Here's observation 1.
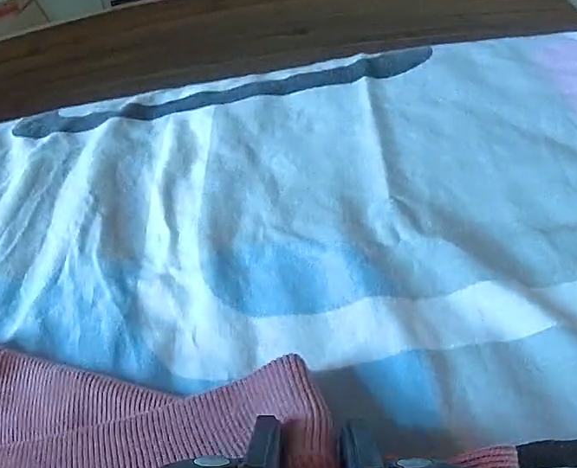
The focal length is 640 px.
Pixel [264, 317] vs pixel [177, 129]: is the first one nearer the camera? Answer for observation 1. Yes
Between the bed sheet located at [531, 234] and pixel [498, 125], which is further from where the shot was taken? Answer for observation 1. pixel [498, 125]
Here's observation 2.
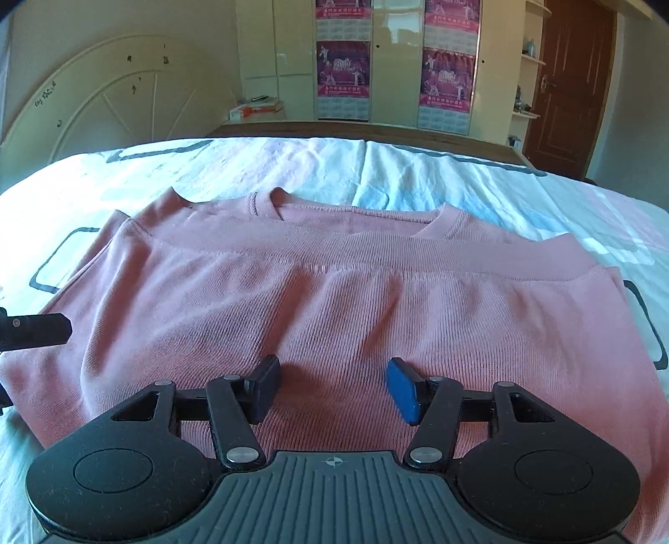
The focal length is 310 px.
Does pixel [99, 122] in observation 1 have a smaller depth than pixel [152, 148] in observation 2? Yes
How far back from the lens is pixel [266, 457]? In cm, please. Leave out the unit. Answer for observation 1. 10.8
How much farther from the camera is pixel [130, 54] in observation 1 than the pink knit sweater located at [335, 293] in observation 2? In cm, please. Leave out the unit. 127.4
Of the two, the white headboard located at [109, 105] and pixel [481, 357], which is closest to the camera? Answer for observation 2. pixel [481, 357]
